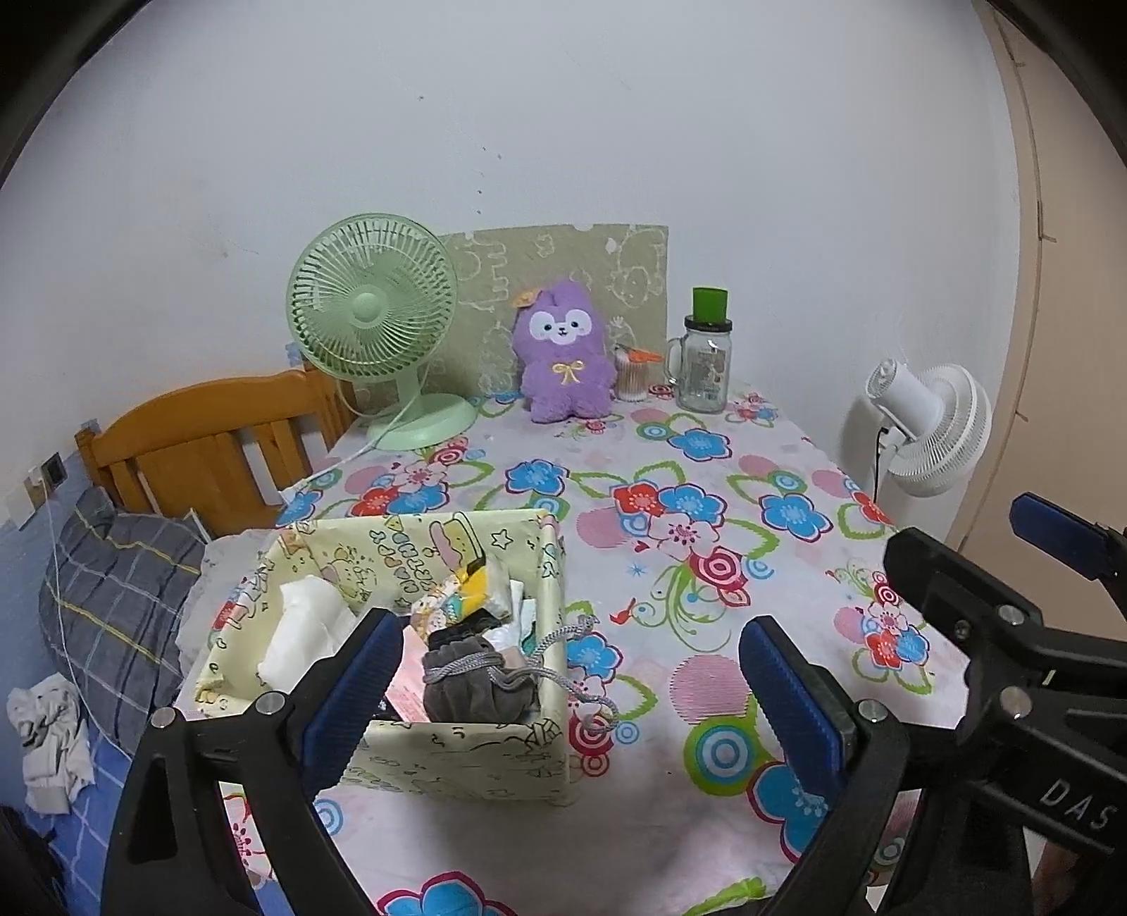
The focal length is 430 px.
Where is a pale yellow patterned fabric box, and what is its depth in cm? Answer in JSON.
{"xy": [401, 554], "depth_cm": 28.2}
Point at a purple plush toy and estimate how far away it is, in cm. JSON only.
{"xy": [557, 335], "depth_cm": 59.6}
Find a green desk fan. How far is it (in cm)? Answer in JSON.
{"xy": [373, 291], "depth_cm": 41.9}
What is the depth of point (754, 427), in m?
0.590
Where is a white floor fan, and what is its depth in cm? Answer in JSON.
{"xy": [937, 411], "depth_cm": 59.4}
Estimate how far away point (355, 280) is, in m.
0.411
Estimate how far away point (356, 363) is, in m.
0.469
